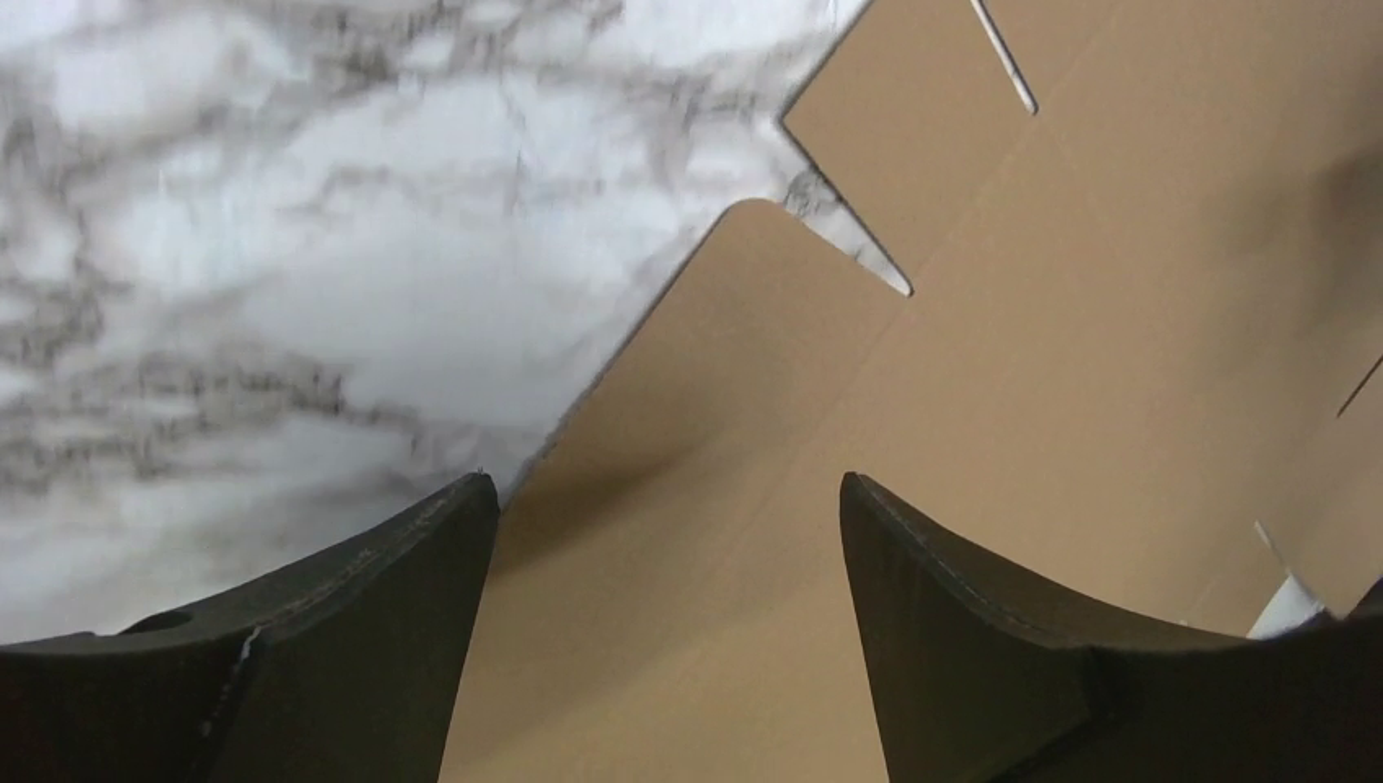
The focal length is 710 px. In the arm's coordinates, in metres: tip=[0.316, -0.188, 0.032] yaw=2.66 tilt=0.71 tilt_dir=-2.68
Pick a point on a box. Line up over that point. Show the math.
Box: pixel (1106, 400)
Spot straight below the gripper: (630, 458)
Gap right in the picture ≈ 0.175 m
Gap up in the picture ≈ -0.011 m, ignoring height (the point only appears above the landing spot because of the viewpoint)
Picture right, in the arm's axes = (cos(yaw), sin(yaw)) = (cos(2.66), sin(2.66)) = (-0.886, 0.463)
Picture up, in the arm's axes = (-sin(yaw), cos(yaw)) = (-0.463, -0.886)
Move = gap right * picture right + gap up * picture up = 0.175 * (-0.886, 0.463) + (-0.011) * (-0.463, -0.886) = (-0.150, 0.091) m
Target = tip + move = (0.316, -0.188) + (-0.150, 0.091) = (0.166, -0.097) m
Length of the move = sqrt((-0.150)^2 + 0.091^2) = 0.175 m
Lined up already (within 0.02 m)? 0.175 >= 0.02, so no
